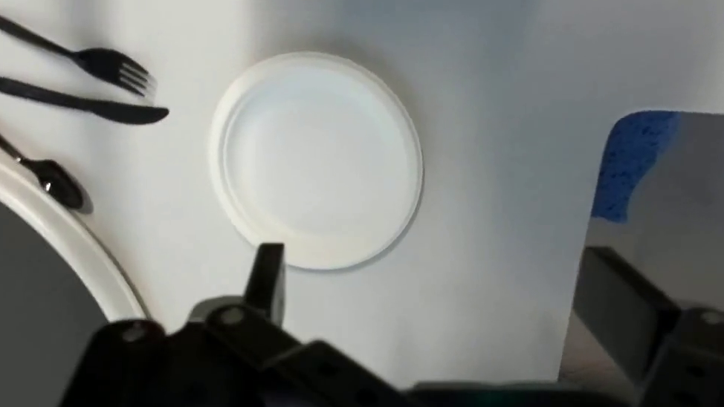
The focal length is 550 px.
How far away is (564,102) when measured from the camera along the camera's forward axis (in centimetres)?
34.0

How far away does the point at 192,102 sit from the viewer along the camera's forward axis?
385mm

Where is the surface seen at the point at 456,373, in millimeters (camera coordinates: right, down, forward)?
(71, 129, 418)

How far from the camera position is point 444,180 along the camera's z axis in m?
0.369

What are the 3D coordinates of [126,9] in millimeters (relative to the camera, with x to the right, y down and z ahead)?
(-163, -135, 370)

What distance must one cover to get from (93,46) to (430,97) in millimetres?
244

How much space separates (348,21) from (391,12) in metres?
0.028

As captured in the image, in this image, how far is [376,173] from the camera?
14.66 inches

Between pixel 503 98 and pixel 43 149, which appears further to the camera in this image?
pixel 43 149

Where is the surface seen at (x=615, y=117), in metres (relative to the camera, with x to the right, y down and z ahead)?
(0.151, -0.051, 0.337)

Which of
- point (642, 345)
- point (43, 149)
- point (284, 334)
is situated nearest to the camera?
point (284, 334)

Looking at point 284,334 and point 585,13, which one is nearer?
point 284,334

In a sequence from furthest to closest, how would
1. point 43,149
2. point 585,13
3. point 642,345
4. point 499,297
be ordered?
1. point 43,149
2. point 499,297
3. point 585,13
4. point 642,345

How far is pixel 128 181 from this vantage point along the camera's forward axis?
41.8 cm

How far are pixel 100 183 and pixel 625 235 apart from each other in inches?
18.68

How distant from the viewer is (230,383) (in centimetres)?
11.2

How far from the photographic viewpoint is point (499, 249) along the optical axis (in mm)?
378

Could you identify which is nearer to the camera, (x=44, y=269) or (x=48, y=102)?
(x=48, y=102)

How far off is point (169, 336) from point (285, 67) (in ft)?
0.878

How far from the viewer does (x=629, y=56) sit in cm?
32.5

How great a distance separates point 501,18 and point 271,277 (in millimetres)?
257

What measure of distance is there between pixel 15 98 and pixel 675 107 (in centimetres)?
46.0

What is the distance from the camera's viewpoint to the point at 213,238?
1.377 feet
